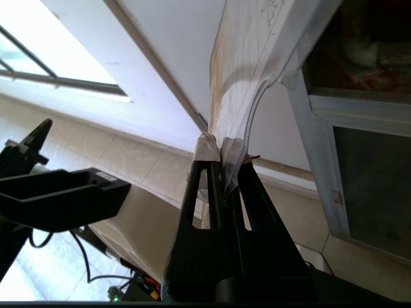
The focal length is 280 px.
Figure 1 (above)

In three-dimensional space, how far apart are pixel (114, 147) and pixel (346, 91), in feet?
~7.2 ft

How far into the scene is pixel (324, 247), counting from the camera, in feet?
Looks like 4.1 ft.

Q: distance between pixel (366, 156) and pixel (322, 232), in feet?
Just about 2.7 ft.

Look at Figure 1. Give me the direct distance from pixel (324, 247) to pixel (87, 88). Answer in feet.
About 5.6 ft.

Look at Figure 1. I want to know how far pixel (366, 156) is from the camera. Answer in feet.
1.8 ft from the camera.

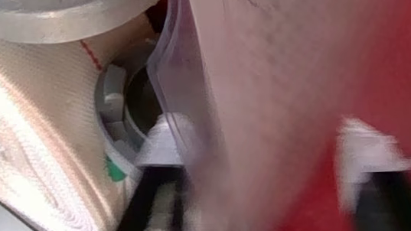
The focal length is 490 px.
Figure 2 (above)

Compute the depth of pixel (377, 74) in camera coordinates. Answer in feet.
0.8 ft or so.

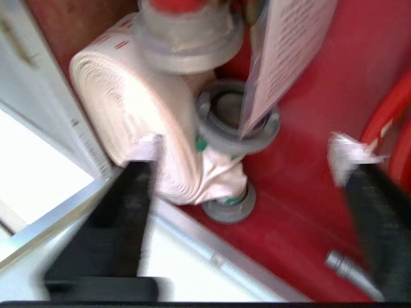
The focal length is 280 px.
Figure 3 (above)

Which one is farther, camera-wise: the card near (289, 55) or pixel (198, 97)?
Pixel (198, 97).

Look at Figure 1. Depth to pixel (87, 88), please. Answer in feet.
6.2 ft from the camera.

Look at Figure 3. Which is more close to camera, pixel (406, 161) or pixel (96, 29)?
It's pixel (406, 161).

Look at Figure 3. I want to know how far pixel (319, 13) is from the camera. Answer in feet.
Looks like 0.7 ft.

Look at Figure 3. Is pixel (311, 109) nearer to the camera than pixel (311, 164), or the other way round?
Looks like pixel (311, 109).

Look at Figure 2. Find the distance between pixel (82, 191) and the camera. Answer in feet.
It's roughly 1.1 ft from the lens.

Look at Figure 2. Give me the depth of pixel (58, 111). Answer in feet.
0.9 ft or so.

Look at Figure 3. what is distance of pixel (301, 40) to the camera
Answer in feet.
Pixel (301, 40) sits about 0.6 ft away.

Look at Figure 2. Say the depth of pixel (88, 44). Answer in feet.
Pixel (88, 44) sits about 1.0 ft away.

